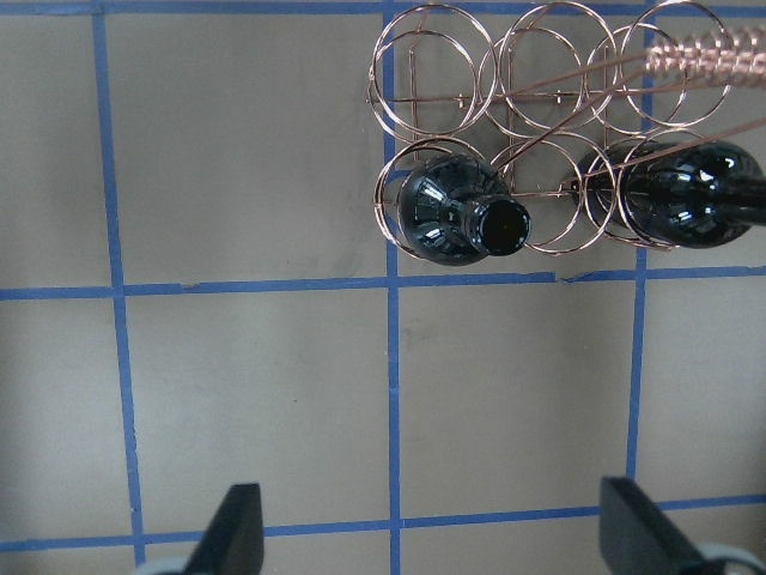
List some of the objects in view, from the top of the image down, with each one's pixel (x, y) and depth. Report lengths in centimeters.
1. copper wire bottle rack: [564, 100], 49.6 cm
2. dark glass bottle: [704, 195], 34.0 cm
3. dark glass bottle: [455, 210], 30.8 cm

